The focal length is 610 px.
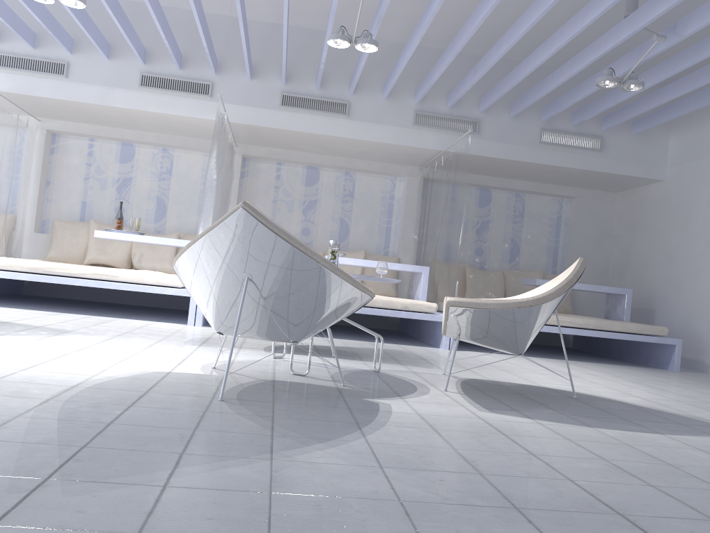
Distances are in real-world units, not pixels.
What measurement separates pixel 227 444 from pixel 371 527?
2.04 feet

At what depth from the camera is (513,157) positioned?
661 centimetres

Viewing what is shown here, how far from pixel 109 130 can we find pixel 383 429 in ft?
20.1

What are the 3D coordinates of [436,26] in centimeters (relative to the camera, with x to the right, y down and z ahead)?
(80, -234, 601)

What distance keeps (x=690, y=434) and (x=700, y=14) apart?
301 centimetres

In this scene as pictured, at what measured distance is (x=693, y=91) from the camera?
6507 mm

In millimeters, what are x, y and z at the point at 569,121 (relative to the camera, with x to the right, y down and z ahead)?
(2337, -1582, 6696)

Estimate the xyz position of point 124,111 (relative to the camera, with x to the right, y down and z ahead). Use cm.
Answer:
(-235, -158, 626)

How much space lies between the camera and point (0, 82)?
598 centimetres

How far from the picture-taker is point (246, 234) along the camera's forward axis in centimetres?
236

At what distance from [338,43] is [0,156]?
3.79m

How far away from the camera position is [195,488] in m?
1.34

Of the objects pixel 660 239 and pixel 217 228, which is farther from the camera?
pixel 660 239

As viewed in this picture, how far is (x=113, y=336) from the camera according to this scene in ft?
12.7

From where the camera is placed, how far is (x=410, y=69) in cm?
649

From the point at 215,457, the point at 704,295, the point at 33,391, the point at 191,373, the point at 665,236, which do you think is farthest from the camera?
the point at 665,236

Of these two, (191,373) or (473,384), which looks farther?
(473,384)

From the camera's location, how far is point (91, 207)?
7.21m

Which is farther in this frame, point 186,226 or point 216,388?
point 186,226

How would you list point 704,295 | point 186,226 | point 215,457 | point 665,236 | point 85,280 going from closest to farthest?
point 215,457 < point 85,280 < point 704,295 < point 665,236 < point 186,226

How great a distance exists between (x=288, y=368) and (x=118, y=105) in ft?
13.3

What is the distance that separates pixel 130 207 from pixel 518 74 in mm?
4602

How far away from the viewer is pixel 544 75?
6670 millimetres
